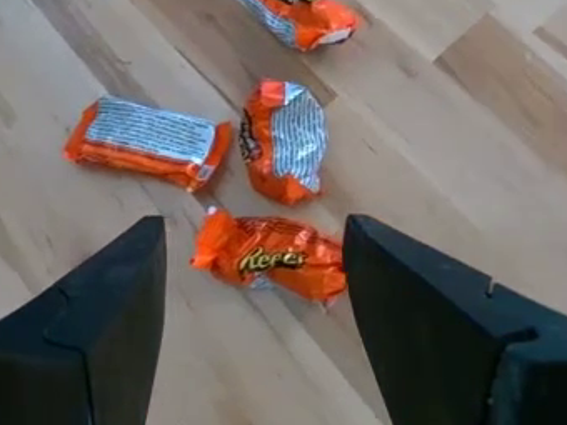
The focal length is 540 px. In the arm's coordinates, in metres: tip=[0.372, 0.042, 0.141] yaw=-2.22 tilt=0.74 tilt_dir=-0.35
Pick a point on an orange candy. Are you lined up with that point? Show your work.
Orange candy: pixel (252, 250)
Spot straight below the gripper: (320, 287)
Error right in the picture ≈ -0.028 m
Error up in the picture ≈ 0.017 m
Picture right, in the arm's axes = (cos(yaw), sin(yaw)) = (cos(-2.22), sin(-2.22)) = (-0.605, -0.797)
Picture up, in the arm's axes = (-sin(yaw), cos(yaw)) = (0.797, -0.605)
Move = error right × picture right + error up × picture up = -0.028 × (-0.605, -0.797) + 0.017 × (0.797, -0.605) = (0.030, 0.012) m
New position = tip + move = (0.372, 0.042) + (0.030, 0.012) = (0.402, 0.054) m
Length of the move = √(0.030² + 0.012²) = 0.032 m
Lined up (within 0.02 m)? 0.032 ≥ 0.02, so no
